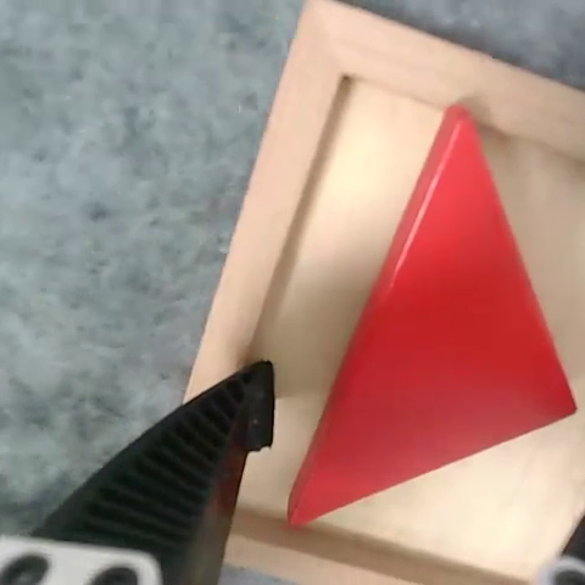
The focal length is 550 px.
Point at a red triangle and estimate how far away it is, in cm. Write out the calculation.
Position in the image: (456, 354)
Edge pixels: (363, 309), (573, 397)
Size in the image = √((573 − 363)² + (397 − 309)²) = 228 px
Physical size ≈ 5.0 cm
Distance from the camera = focal length × physical size ÷ size in the image = 550 × 5.0 ÷ 228 = 12.1 cm
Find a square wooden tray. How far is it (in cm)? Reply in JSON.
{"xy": [274, 244], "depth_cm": 11.3}
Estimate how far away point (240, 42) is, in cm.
10.2
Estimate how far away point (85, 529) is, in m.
0.079
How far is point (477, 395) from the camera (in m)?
0.119
